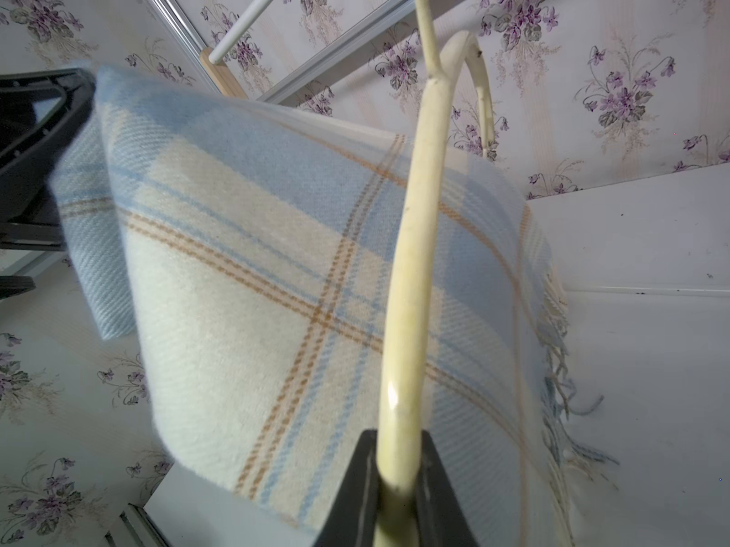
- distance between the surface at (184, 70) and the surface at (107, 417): 701 millimeters
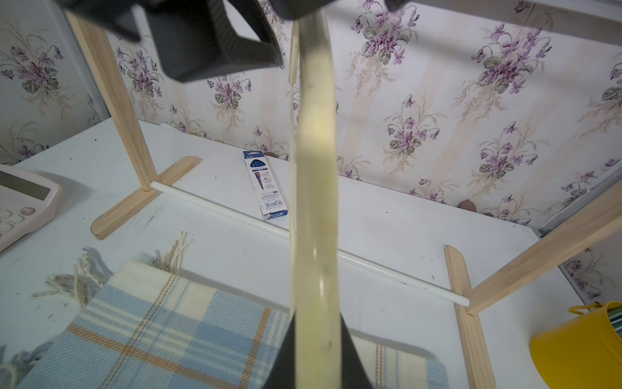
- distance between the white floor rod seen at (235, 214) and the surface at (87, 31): 282 millimeters
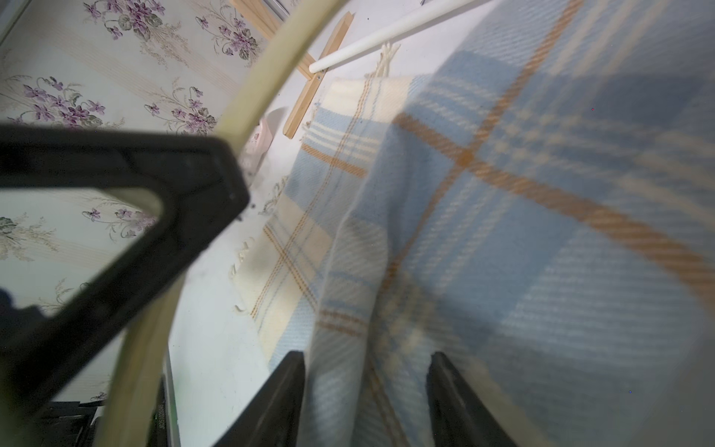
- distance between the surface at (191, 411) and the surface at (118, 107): 553 millimeters
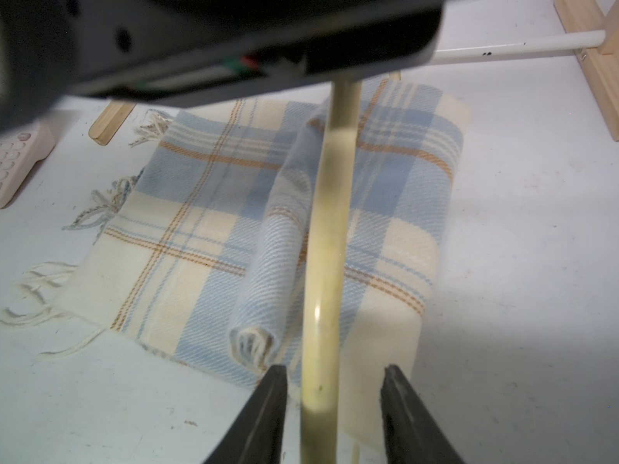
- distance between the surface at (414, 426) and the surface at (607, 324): 181 millimeters
